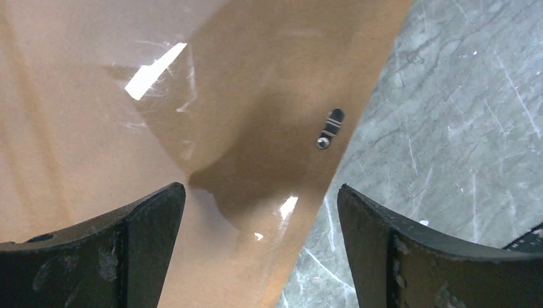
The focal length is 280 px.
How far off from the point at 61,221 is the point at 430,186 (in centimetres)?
29.2

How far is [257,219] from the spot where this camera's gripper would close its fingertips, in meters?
0.075

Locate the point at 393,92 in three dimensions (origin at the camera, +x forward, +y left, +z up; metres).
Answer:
(0.203, -0.091, 0.046)

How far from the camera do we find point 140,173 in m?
0.199

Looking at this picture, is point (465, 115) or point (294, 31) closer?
point (294, 31)

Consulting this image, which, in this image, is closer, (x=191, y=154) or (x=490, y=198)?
(x=191, y=154)

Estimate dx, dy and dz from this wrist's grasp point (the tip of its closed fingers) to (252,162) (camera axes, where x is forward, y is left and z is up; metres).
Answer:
(0.053, 0.007, 0.013)

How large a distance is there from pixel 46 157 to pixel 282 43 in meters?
0.181

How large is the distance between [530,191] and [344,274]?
0.178m

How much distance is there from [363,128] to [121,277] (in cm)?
17.9

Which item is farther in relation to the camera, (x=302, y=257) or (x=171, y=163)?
(x=302, y=257)

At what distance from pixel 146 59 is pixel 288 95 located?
3.81 inches

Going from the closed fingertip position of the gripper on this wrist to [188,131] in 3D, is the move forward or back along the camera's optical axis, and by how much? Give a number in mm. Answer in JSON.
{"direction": "forward", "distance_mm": 44}

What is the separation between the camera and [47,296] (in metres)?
0.061

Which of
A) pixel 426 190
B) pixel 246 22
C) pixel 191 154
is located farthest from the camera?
pixel 426 190

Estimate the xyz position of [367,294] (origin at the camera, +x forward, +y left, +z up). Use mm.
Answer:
(104, -37, -53)

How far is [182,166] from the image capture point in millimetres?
198

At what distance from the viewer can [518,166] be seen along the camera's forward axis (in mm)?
231

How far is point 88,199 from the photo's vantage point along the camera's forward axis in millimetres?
202

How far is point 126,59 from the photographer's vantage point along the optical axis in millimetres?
179

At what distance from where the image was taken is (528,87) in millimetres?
212

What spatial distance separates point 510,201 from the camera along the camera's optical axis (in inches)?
9.48

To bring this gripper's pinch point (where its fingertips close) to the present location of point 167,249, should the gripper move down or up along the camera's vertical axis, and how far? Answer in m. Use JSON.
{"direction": "down", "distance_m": 0.025}

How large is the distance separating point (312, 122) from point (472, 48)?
0.129 m

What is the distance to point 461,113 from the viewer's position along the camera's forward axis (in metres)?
0.213

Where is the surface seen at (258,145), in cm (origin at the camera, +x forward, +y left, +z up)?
(20.0, 0.9, 0.7)

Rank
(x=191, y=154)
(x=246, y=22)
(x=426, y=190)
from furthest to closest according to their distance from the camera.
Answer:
(x=426, y=190)
(x=191, y=154)
(x=246, y=22)
